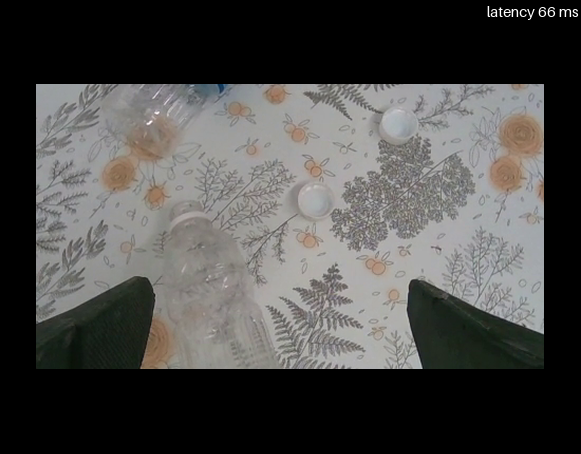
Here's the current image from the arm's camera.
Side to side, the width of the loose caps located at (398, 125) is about 3.3cm.
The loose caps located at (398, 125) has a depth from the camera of 35.8cm.
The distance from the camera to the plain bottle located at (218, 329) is 32.4cm.
